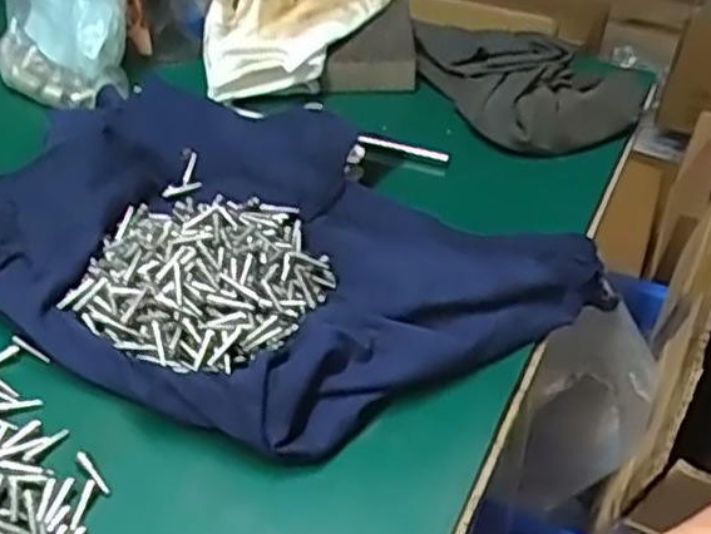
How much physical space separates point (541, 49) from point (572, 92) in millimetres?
45

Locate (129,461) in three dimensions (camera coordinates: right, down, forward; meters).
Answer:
(-0.102, 0.088, 0.374)

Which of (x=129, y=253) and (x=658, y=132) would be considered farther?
(x=658, y=132)

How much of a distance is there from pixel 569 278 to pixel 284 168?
0.177 m

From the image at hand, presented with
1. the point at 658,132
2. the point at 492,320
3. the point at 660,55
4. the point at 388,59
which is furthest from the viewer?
the point at 660,55

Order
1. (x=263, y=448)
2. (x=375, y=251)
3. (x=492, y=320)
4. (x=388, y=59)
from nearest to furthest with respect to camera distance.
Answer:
(x=263, y=448), (x=492, y=320), (x=375, y=251), (x=388, y=59)

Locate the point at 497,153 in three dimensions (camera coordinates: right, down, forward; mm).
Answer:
(94, -76, 566)

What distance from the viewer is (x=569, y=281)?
46.0cm

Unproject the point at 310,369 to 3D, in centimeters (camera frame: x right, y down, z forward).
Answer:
(-2.1, 4.6, 38.0)

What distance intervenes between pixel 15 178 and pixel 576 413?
1.424 feet

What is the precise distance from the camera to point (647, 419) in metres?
0.588

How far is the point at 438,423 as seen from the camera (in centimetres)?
39.3

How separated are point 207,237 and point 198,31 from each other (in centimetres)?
26.2

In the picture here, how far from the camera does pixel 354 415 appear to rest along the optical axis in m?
0.389

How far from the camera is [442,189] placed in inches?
22.47

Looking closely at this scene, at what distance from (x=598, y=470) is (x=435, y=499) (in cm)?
28.3

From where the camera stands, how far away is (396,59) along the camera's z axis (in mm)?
629

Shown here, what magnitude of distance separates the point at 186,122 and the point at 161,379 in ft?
0.696

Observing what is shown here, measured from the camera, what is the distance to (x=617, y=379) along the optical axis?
64.0 centimetres

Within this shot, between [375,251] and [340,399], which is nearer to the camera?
[340,399]

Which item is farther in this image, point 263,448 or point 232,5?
point 232,5

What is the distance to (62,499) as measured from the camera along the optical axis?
1.178 ft

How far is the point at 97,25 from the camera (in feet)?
1.864
